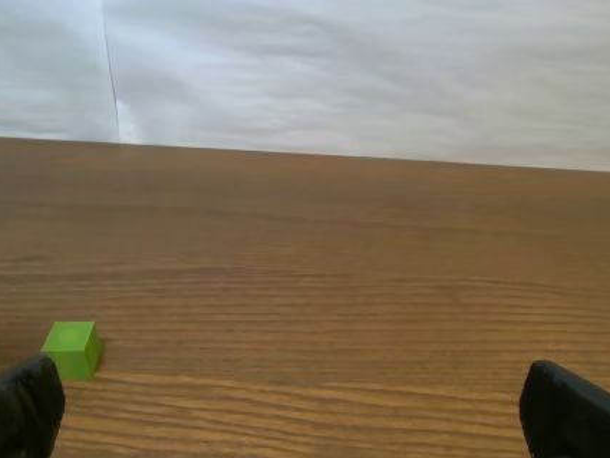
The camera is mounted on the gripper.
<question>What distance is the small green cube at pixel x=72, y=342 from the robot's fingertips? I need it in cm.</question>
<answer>about 24.0 centimetres</answer>
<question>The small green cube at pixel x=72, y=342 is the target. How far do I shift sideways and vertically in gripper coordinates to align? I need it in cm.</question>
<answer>left by 13.9 centimetres / down by 12.2 centimetres</answer>
